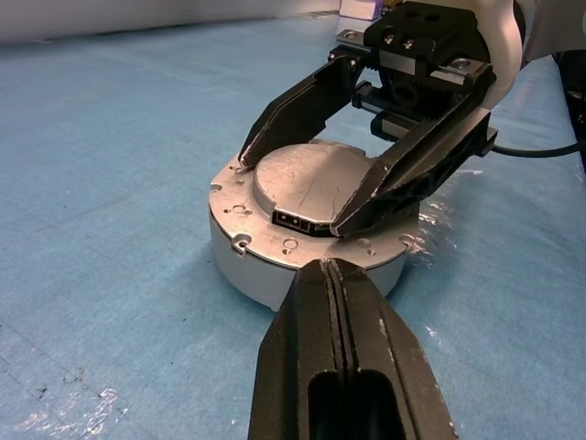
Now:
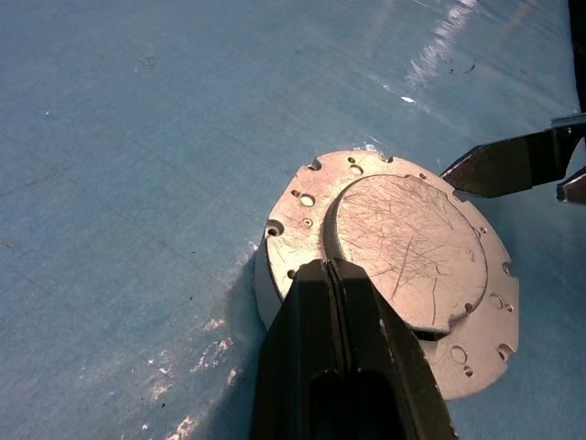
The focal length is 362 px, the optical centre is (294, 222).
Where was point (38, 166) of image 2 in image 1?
[109, 196]
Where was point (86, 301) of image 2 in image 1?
[135, 262]
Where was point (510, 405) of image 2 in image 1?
[497, 328]
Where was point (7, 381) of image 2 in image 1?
[81, 302]
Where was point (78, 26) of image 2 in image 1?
[140, 126]
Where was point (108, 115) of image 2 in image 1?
[156, 168]
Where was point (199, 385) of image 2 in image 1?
[212, 308]
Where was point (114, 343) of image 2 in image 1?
[152, 284]
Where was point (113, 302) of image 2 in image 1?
[153, 262]
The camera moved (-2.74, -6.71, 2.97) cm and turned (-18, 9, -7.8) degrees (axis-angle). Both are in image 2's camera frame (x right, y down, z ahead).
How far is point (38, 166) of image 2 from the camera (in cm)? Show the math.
In image 1: (109, 196)
Lens distortion: small
With the camera's turn undone = (109, 196) rotated by (18, -9, 7.8) degrees = (23, 30)
Parallax in y = 30 - 166 = -136 px
Pixels from centre = 30 - 222 = -192 px
Depth = (focal length · move down - pixels from centre · move ahead) / parallax = (362 · (-6.71) - (-192) · 2.97) / (-136) = (-2429.02 - (-570.24)) / (-136) = -1858.78 / (-136) = 13.7 cm
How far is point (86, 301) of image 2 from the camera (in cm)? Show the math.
In image 1: (135, 262)
Lens distortion: small
With the camera's turn undone = (135, 262) rotated by (18, -9, 7.8) degrees = (60, 116)
Parallax in y = 116 - 301 = -185 px
Pixels from centre = 116 - 222 = -106 px
Depth = (focal length · move down - pixels from centre · move ahead) / parallax = (362 · (-6.71) - (-106) · 2.97) / (-185) = (-2429.02 - (-314.82)) / (-185) = -2114.2 / (-185) = 11.4 cm
